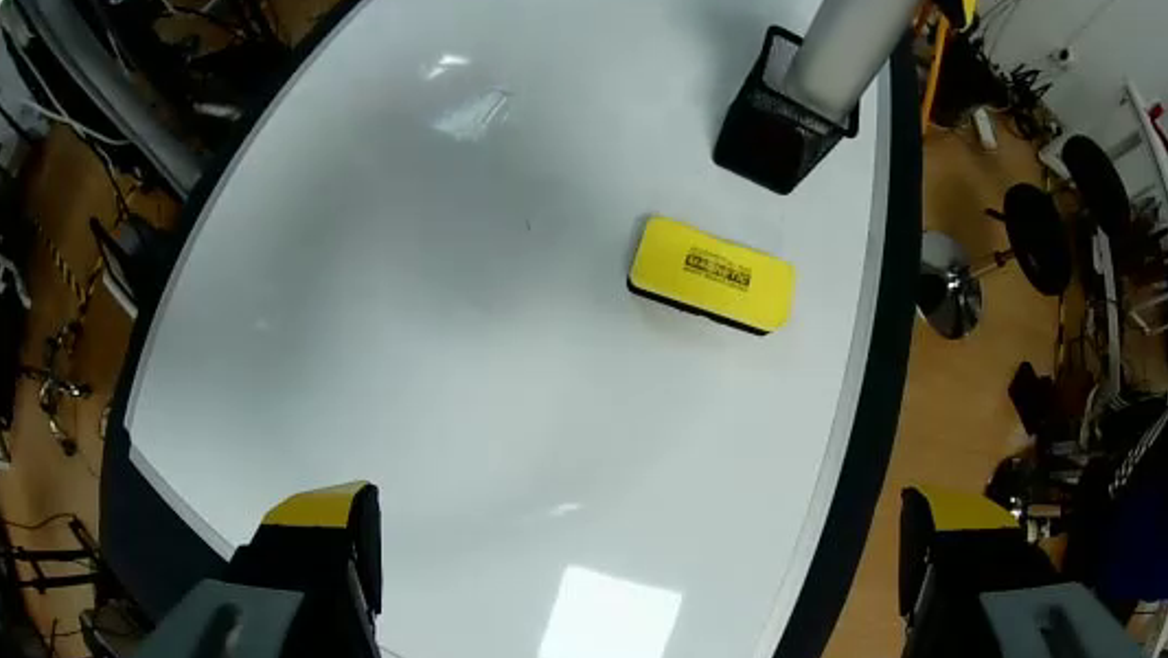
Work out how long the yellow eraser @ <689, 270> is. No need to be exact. 4 inches.
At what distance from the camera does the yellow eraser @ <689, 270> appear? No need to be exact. 12 inches.
